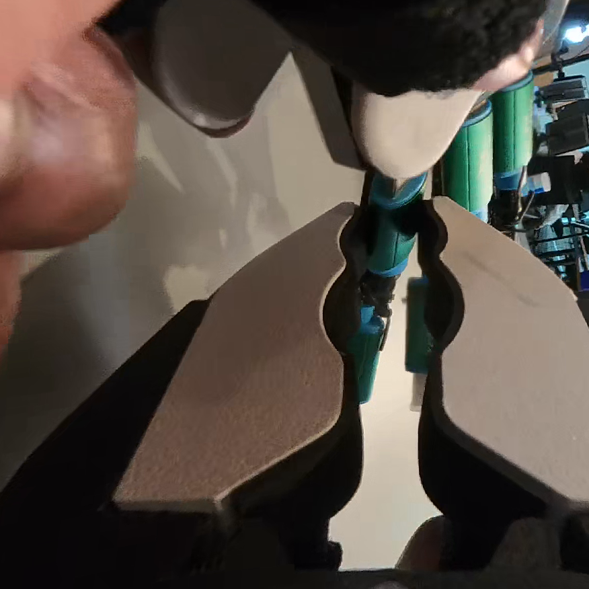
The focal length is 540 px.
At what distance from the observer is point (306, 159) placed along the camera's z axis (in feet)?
0.71

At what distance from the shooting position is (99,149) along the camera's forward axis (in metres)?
0.06

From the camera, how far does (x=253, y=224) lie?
0.18m

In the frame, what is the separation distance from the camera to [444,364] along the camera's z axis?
8.0cm

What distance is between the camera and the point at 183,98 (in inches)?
3.88

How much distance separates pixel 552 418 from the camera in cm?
7.0

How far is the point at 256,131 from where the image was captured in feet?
0.63

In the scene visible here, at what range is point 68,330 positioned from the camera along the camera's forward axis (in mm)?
129

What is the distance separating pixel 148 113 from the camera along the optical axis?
0.500 feet
